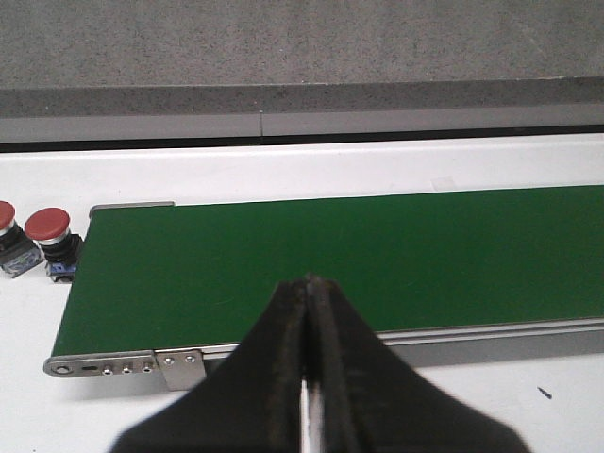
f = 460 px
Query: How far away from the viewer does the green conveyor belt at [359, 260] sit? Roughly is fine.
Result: approx. 41 cm
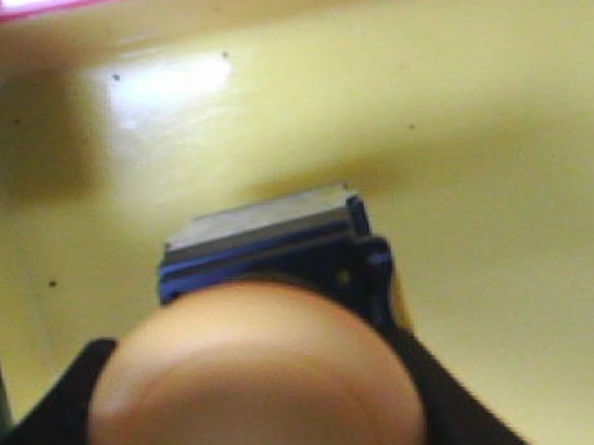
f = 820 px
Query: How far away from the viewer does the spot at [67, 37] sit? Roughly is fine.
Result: approx. 17 cm
